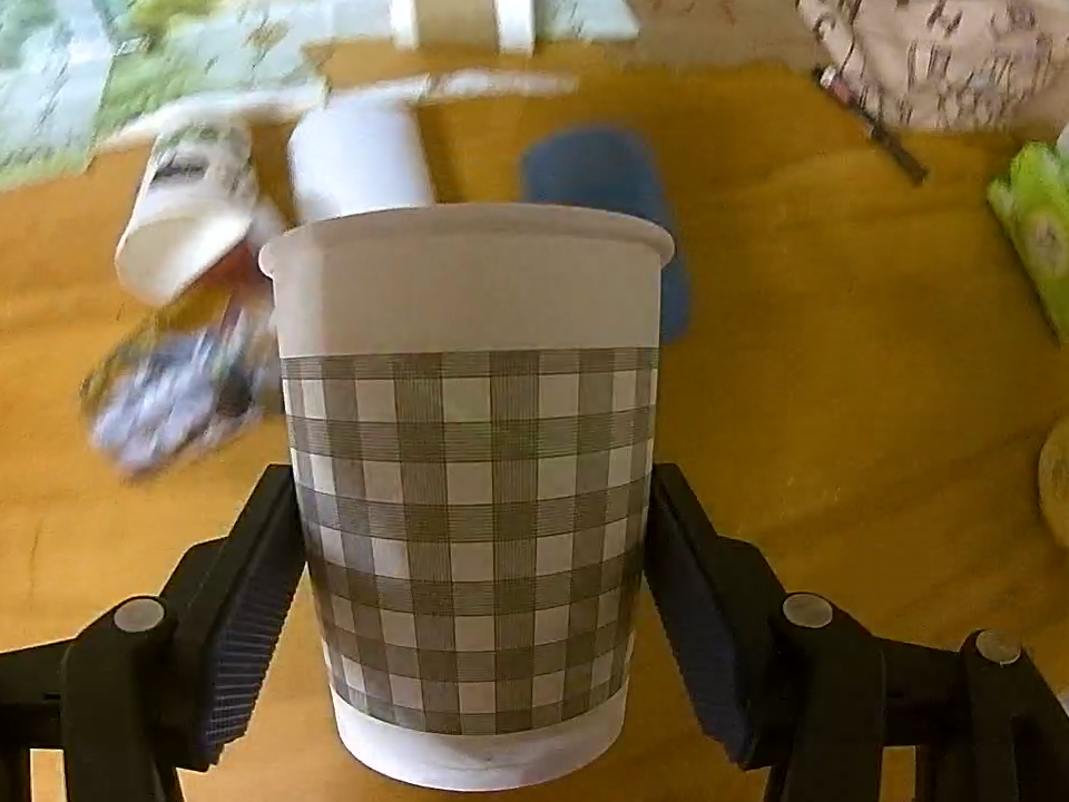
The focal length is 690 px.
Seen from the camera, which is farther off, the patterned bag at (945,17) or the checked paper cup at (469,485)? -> the patterned bag
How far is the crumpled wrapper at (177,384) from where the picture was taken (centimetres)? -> ~24.5 centimetres
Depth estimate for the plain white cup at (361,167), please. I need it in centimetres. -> ~30.6 centimetres
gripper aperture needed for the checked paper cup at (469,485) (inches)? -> ~2.1 inches
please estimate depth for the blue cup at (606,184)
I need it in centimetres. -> ~30.2 centimetres
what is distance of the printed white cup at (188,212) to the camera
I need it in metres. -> ~0.274 metres
